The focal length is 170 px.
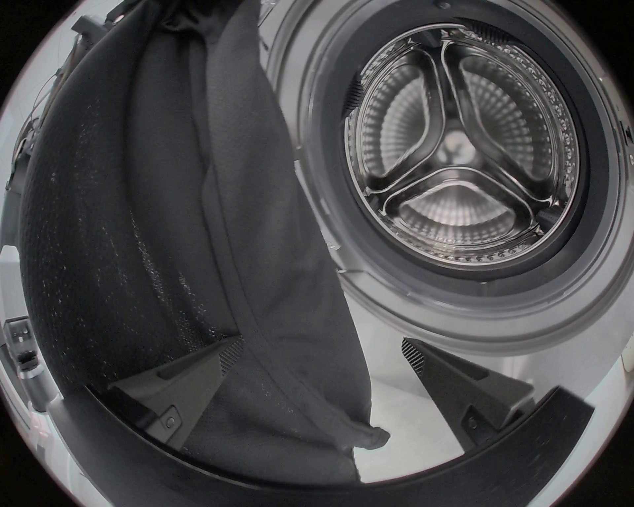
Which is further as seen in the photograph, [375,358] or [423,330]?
[375,358]

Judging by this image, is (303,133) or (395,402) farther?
(395,402)

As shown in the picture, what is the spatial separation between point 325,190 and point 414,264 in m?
0.156

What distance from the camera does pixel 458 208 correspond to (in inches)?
12.90

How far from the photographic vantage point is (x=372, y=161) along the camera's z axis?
42.2 cm

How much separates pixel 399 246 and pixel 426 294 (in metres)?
0.084

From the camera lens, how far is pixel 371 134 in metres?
0.385

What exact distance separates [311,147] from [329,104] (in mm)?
53

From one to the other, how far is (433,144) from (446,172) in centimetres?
6.9

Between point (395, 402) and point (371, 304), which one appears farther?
point (395, 402)

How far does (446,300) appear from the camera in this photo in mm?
162

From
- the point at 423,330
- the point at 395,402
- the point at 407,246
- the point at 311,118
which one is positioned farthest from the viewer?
the point at 395,402

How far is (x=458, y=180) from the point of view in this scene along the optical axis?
29.6cm

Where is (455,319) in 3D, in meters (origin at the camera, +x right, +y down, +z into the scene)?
(0.164, 0.079, 0.162)

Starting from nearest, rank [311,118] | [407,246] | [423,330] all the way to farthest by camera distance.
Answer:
[311,118], [423,330], [407,246]

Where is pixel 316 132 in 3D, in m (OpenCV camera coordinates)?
(-0.001, -0.131, 0.163)

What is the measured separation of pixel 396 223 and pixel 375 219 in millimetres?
247

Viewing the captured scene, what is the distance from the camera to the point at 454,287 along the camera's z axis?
0.169m

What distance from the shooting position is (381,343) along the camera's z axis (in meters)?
0.274

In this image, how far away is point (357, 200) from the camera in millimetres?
240

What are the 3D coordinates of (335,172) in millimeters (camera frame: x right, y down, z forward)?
(23, -101, 203)

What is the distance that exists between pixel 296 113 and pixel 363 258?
0.645 ft

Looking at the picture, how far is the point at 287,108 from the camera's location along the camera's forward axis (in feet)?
0.556
